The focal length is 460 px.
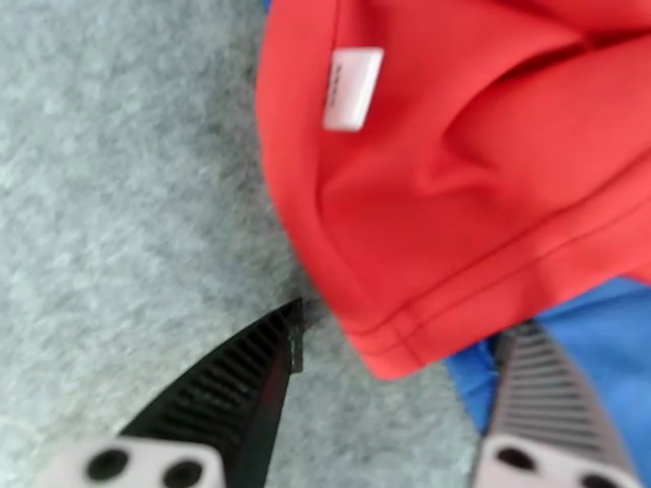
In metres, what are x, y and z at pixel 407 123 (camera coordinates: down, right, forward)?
(-0.026, 0.020, 0.104)

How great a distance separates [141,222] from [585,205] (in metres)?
0.11

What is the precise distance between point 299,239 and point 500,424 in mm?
62

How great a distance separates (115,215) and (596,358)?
129 millimetres

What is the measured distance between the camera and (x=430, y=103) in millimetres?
103

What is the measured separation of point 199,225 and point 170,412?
5.4cm

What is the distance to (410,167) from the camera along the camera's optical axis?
10.6 centimetres

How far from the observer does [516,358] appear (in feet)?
0.33

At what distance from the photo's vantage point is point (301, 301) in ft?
0.41

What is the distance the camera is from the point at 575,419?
8.4 centimetres

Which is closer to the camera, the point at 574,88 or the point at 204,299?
the point at 574,88

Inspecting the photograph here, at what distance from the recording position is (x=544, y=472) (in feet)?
0.23

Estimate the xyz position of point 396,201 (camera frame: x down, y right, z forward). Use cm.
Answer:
(-0.9, 1.9, 11.1)

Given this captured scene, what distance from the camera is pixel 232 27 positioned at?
118mm

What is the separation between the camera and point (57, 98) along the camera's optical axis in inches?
4.70

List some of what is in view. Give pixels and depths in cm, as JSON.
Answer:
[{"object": "red shirt", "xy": [458, 151], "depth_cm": 10.7}, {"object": "white label", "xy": [353, 88], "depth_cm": 10.4}, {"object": "blue shirt", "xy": [610, 316], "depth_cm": 11.4}]
